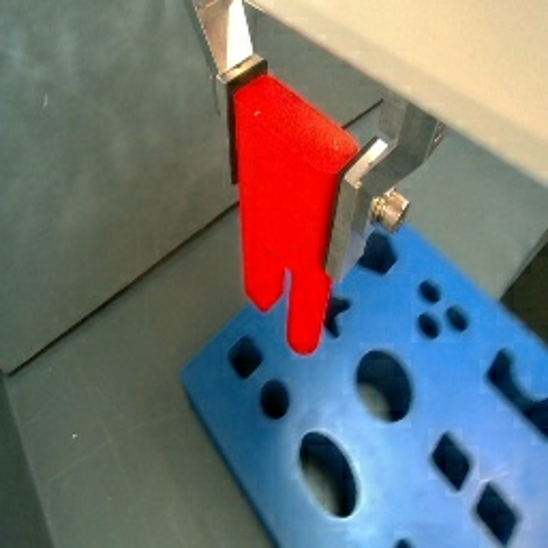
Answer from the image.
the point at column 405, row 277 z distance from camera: 29.4 centimeters
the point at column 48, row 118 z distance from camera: 28.8 centimeters
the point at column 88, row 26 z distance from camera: 29.7 centimeters
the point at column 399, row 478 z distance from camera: 22.1 centimeters
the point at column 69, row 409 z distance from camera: 28.2 centimeters
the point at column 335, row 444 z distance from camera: 23.3 centimeters
